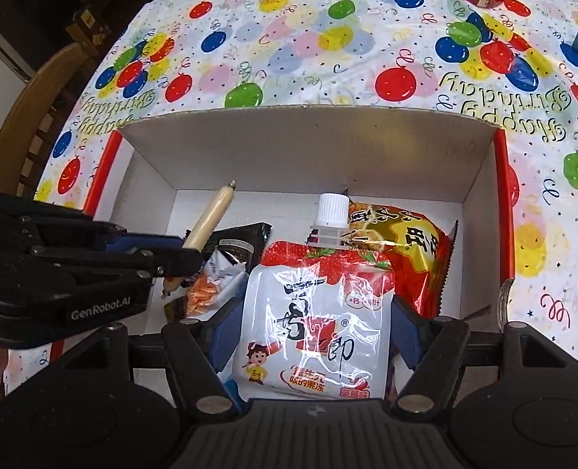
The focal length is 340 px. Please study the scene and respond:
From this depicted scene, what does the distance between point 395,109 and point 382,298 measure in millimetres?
114

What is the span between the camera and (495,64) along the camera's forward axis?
0.302m

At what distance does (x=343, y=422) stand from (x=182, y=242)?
0.191m

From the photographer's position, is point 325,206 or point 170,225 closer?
point 325,206

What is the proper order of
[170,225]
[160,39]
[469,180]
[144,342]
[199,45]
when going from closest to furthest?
[144,342]
[469,180]
[170,225]
[199,45]
[160,39]

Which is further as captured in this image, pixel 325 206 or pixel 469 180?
pixel 469 180

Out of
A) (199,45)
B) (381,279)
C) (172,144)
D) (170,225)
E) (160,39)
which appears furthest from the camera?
(160,39)

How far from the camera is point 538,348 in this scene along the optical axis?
0.228ft

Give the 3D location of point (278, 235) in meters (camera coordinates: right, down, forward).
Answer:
(-0.009, 0.001, 0.294)

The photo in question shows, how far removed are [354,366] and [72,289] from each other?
11.1 centimetres

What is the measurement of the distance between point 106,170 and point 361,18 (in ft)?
1.144

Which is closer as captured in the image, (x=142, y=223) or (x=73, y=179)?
(x=142, y=223)

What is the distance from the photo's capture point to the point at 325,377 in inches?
4.89

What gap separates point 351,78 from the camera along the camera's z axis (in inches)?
13.23

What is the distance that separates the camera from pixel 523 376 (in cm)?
5.6

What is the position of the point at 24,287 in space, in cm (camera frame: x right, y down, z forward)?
(-9.6, 2.0, 9.6)

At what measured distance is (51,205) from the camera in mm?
173

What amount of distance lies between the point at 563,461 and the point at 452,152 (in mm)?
208

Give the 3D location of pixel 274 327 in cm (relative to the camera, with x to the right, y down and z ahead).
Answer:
(-0.6, 3.7, 13.5)

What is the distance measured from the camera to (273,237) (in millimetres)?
295

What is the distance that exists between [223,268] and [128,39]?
0.495 metres

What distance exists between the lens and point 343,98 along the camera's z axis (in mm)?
329

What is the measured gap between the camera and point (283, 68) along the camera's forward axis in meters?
0.363
